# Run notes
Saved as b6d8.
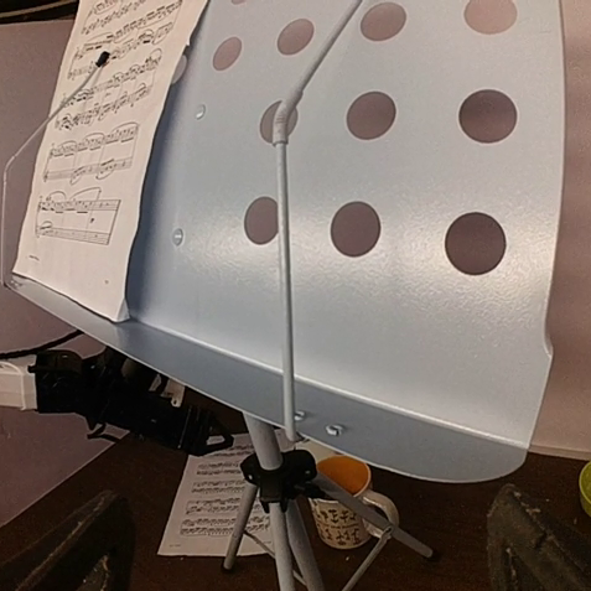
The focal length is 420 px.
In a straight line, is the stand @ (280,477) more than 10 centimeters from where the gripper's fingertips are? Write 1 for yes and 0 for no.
1

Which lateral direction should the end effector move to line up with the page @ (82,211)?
Left.

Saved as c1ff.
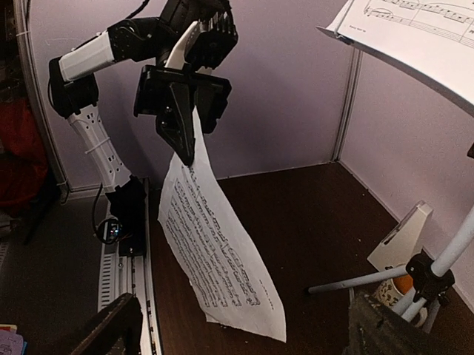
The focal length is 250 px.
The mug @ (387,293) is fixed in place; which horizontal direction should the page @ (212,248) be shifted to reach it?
Right.

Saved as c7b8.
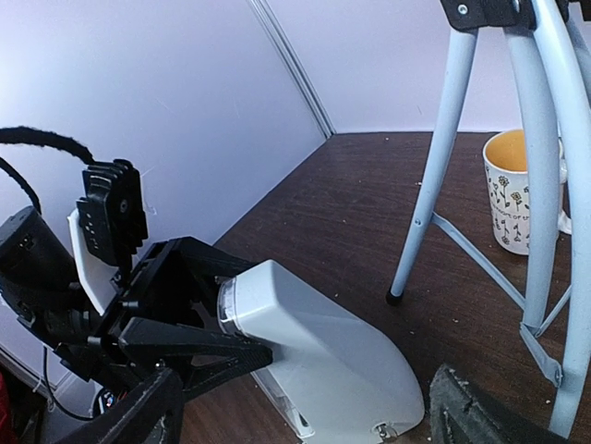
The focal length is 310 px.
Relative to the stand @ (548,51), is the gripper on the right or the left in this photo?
Left.

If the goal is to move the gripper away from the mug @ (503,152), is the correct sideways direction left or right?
Left.

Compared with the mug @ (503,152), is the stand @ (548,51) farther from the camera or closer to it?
Closer.

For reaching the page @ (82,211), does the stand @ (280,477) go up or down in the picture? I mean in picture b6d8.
Up.

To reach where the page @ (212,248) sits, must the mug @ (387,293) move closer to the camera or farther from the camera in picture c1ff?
Closer.

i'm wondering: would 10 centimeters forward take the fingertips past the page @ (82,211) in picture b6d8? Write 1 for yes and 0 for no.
0

